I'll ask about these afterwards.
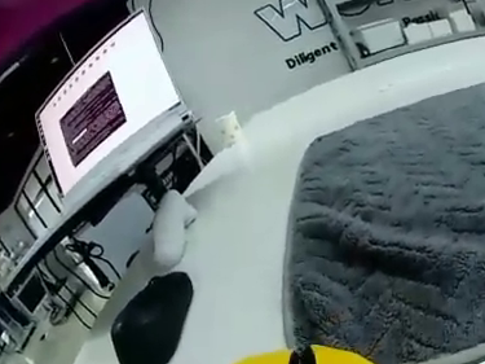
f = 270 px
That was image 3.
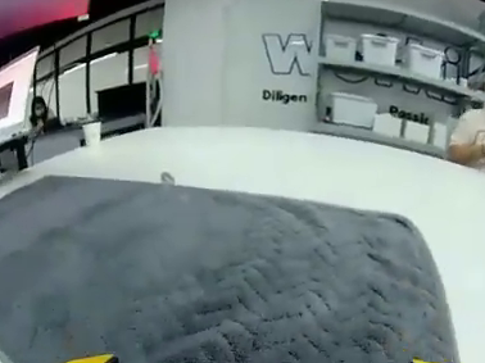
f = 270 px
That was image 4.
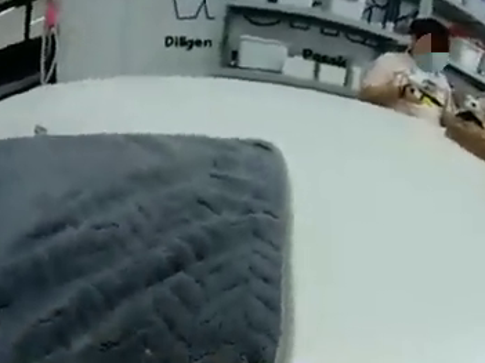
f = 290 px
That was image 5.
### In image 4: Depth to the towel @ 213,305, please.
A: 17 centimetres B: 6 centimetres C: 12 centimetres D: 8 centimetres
A: 17 centimetres

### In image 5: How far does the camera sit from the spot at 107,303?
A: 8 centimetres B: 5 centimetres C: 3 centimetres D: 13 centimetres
D: 13 centimetres

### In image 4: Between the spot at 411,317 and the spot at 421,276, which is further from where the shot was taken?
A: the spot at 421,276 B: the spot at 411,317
A: the spot at 421,276

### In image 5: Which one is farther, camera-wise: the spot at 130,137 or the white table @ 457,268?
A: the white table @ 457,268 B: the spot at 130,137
B: the spot at 130,137

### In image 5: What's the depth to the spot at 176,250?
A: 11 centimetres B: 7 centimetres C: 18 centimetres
C: 18 centimetres

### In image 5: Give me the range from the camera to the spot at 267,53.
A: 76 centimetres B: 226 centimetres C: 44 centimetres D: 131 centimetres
B: 226 centimetres

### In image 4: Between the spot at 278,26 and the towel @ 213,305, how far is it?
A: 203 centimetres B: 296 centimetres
B: 296 centimetres

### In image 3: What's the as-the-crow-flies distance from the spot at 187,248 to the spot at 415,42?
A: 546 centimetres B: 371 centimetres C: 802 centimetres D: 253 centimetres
D: 253 centimetres

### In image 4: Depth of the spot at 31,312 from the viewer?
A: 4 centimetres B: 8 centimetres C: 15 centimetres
C: 15 centimetres

